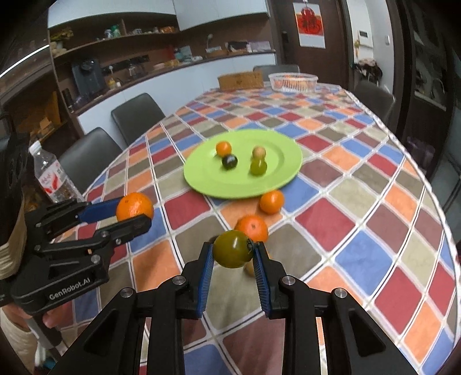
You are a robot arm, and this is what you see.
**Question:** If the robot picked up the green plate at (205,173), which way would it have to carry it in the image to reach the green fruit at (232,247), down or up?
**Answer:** Down.

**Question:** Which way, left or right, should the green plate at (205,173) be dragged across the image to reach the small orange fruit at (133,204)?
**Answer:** Left.

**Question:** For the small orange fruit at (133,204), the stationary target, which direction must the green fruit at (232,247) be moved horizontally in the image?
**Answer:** Left.

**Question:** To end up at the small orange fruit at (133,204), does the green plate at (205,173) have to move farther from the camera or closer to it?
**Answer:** Closer.

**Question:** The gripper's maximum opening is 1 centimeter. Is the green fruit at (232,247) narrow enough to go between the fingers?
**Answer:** No.

